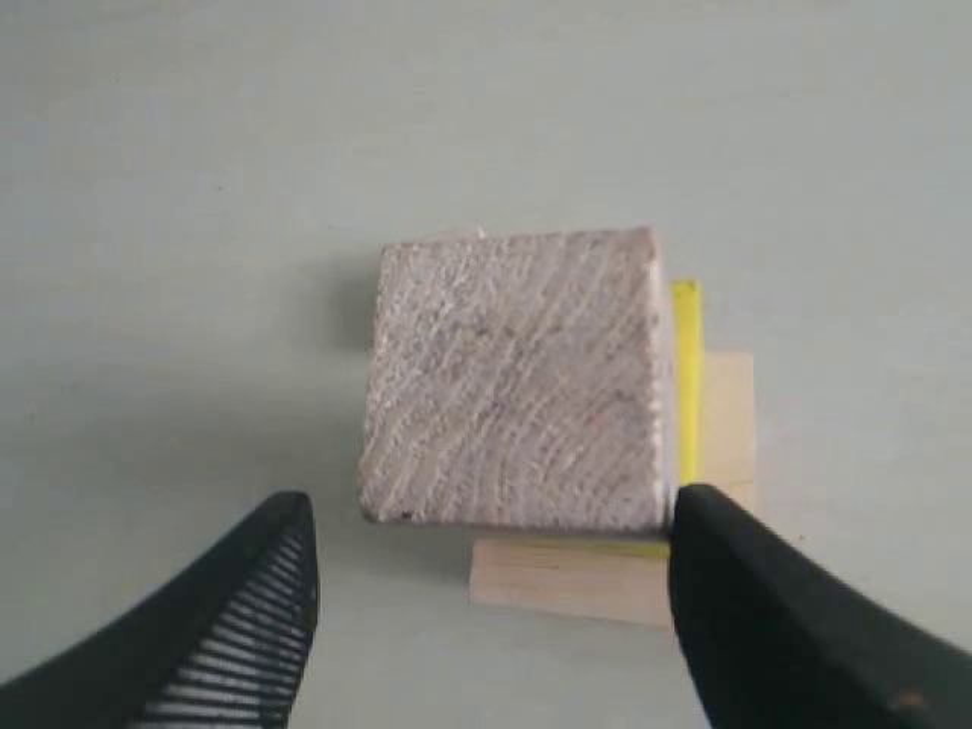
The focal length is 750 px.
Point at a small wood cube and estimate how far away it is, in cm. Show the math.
Pixel: (521, 386)
Endpoints: (517, 527), (526, 235)
Size in the image = √((526 - 517)² + (527 - 235)²) = 292 px
Real size ≈ 5.2 cm
Depth = focal length · real size / size in the image = 750 · 5.2 / 292 = 13.4 cm
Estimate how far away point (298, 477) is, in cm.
35.9
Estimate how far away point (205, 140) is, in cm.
45.2
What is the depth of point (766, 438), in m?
0.295
